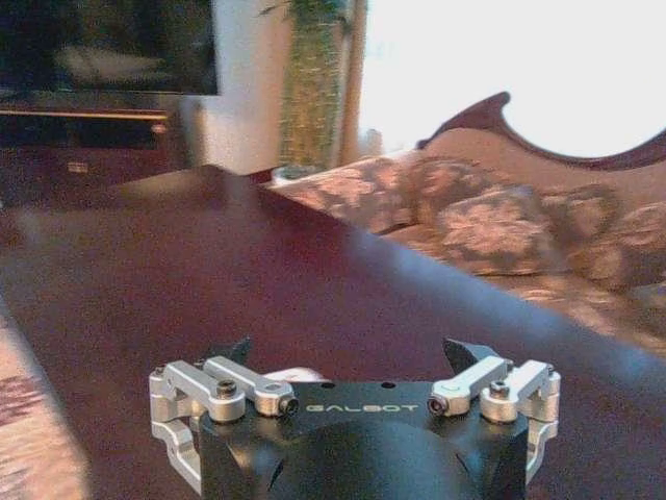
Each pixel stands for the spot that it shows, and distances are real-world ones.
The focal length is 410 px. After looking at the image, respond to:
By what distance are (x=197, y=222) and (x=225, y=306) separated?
0.742 feet

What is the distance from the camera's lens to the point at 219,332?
1.356 feet

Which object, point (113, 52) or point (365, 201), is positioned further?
point (113, 52)

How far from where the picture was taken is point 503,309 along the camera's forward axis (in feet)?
1.557

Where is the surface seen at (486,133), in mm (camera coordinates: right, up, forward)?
(640, 473, 1634)

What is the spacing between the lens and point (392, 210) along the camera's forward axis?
5.135 ft

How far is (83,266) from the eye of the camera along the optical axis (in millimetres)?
505

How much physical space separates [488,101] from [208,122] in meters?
1.705

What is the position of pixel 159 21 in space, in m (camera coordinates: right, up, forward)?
(-0.840, 1.151, 2.026)

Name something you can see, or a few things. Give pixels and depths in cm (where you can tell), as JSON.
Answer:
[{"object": "white trash", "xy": [296, 374]}, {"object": "dark table", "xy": [208, 259], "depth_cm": 53.6}]

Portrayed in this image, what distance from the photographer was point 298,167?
2.177 meters

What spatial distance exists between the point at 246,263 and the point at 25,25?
7.044ft

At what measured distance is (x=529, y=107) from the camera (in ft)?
5.111

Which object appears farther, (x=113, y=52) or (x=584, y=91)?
(x=113, y=52)

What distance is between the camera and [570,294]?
3.856 ft

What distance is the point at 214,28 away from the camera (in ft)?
6.963

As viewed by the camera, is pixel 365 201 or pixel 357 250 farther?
pixel 365 201

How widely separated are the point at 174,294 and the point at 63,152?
7.449 feet
